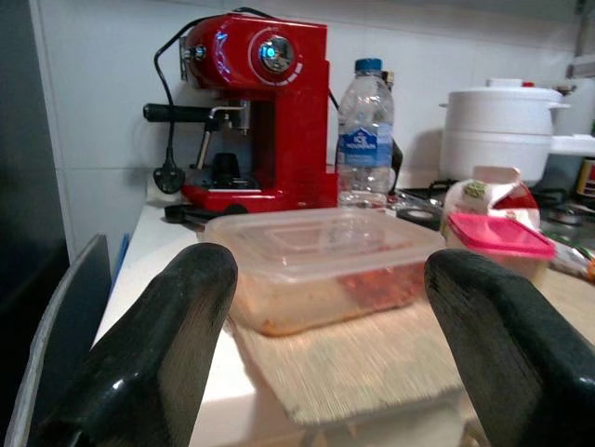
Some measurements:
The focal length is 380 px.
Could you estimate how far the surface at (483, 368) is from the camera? It's roughly 7.4 cm from the lens.
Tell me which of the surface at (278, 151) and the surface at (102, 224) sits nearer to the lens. The surface at (278, 151) is nearer the lens.
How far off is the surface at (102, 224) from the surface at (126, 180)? Estimated: 9.6 cm.
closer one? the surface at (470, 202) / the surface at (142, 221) Pretty sure it's the surface at (470, 202).
